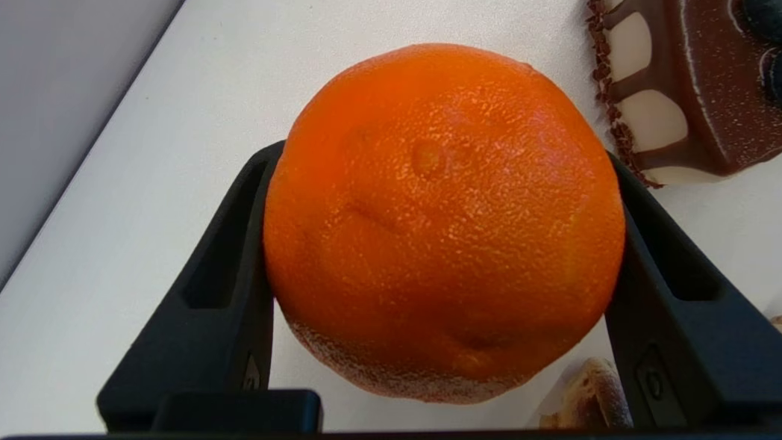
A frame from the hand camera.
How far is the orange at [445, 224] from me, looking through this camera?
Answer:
7.1 cm.
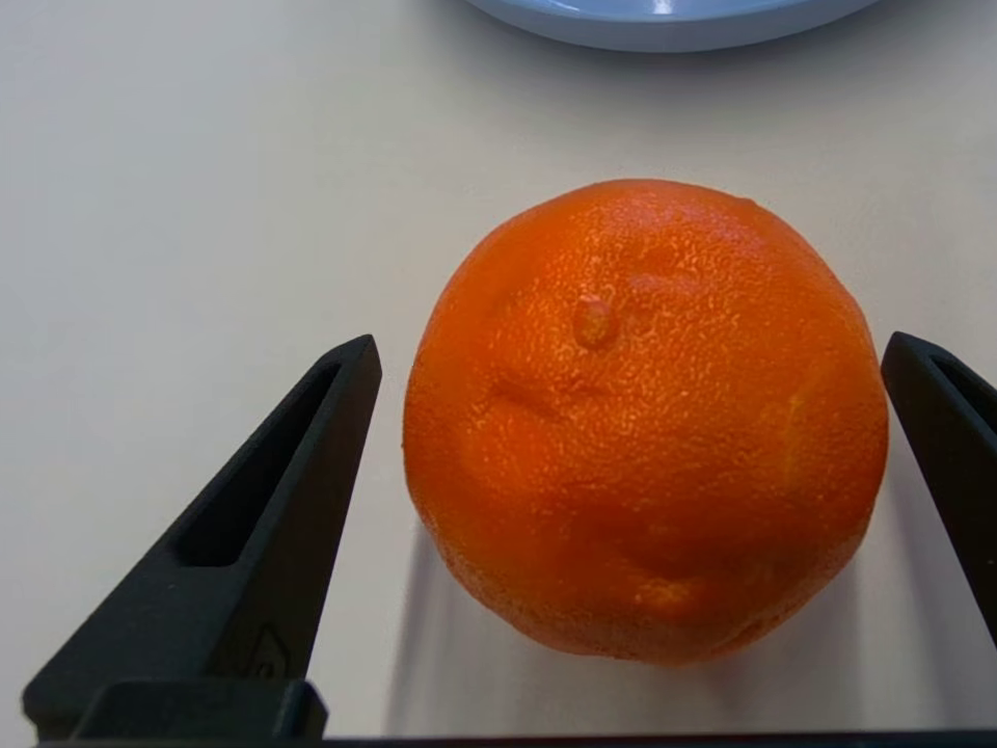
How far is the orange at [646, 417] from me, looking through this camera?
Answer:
7.7 cm.
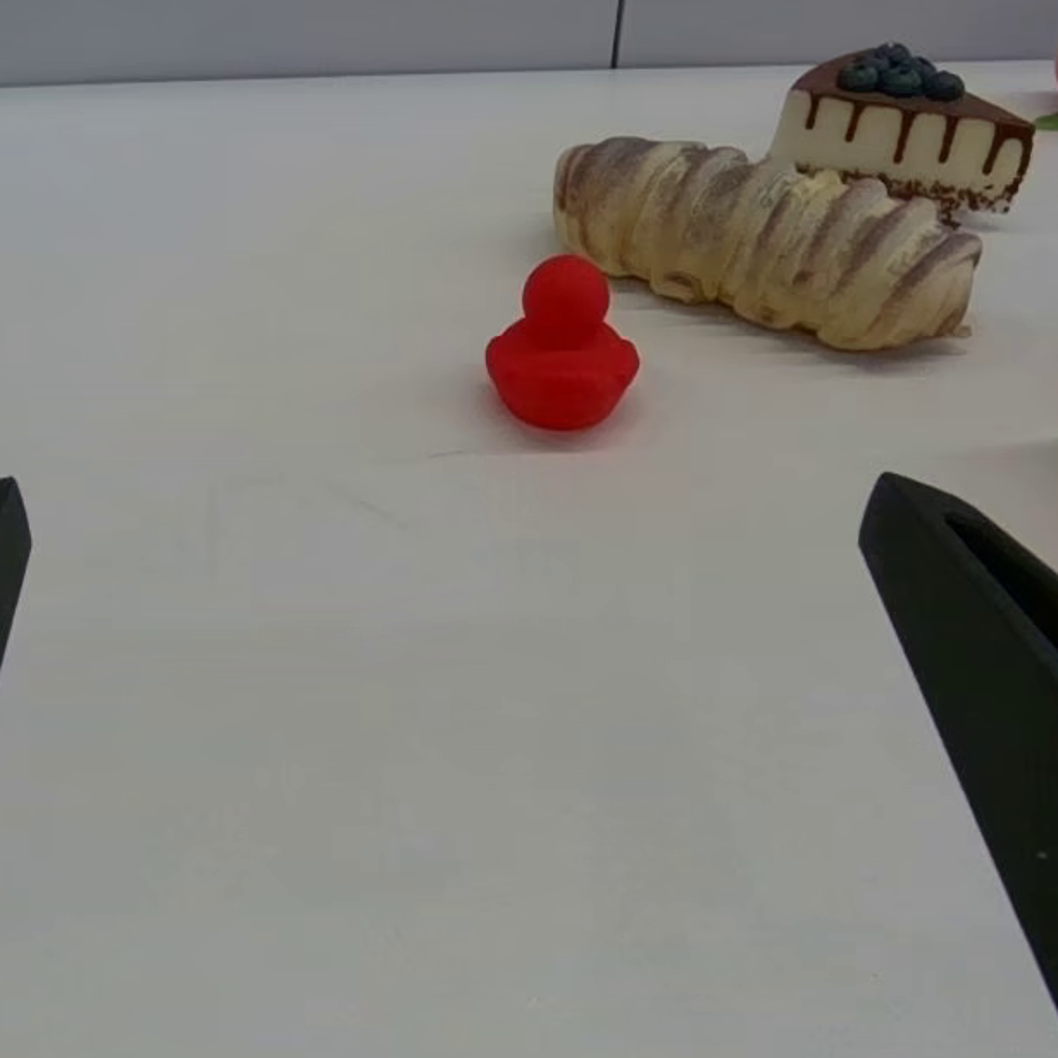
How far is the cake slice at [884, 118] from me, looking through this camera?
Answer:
42.9 cm.
